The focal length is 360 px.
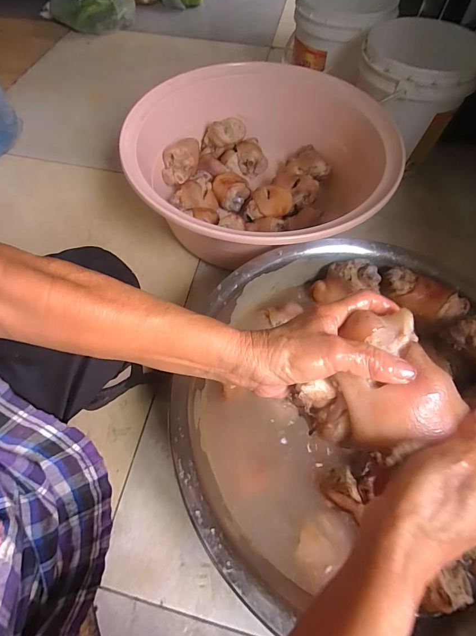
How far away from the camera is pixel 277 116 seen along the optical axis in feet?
2.871

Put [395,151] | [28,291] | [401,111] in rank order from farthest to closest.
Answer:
[401,111] → [395,151] → [28,291]

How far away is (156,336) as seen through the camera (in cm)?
24.2

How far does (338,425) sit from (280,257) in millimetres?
383

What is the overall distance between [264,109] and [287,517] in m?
0.874

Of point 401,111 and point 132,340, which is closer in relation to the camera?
point 132,340

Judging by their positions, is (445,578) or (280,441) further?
(280,441)

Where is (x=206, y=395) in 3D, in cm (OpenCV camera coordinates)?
(-4.9, 11.2, 54.9)

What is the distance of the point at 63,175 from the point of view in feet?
2.909

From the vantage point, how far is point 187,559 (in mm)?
548

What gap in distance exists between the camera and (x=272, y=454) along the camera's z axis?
53.8 centimetres

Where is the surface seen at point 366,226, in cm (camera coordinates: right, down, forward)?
(32.6, -23.9, 90.9)

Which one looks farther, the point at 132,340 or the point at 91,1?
the point at 91,1

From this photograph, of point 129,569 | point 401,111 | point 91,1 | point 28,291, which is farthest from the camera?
point 91,1

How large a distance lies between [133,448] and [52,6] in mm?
1726

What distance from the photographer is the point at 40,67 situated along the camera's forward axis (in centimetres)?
119.7

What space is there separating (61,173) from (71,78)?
643 millimetres

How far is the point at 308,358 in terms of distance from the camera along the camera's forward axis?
0.239m

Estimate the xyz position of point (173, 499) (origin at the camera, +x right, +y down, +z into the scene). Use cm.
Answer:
(-10.0, 27.4, 57.9)

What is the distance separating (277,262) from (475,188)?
68.5cm

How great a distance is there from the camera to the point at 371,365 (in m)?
0.240

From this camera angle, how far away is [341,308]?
0.274 meters
